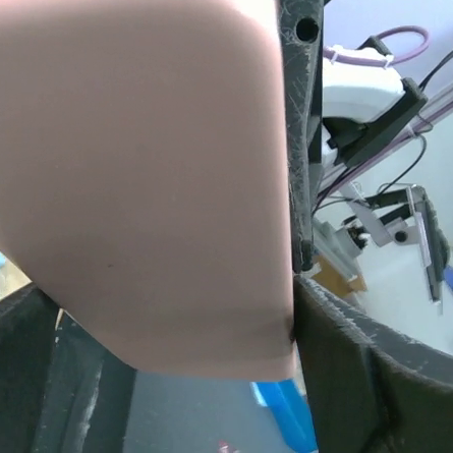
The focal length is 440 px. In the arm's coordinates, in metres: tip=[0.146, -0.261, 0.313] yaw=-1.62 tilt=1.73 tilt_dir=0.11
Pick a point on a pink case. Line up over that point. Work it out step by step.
Pink case: pixel (67, 86)
Going straight down, the gripper lands: left of the image
Offset right in the image ≈ -0.067 m, ignoring height (the point only appears right of the landing spot because of the viewpoint)
Offset up in the image ≈ -0.043 m
Image right, in the arm's axes = (cos(yaw), sin(yaw)) = (cos(-1.62), sin(-1.62)) = (-0.049, -0.999)
Image up, in the arm's axes = (-sin(yaw), cos(yaw)) = (0.999, -0.049)
Move = offset right × image right + offset up × image up = -0.067 × (-0.049, -0.999) + (-0.043) × (0.999, -0.049) = (-0.040, 0.069) m
Goal = tip + move = (0.146, -0.261) + (-0.040, 0.069) = (0.106, -0.192) m
Distance to move = √((-0.040)² + 0.069²) = 0.080 m
Lined up before moving (within 0.02 m)? 0.080 ≥ 0.02, so no
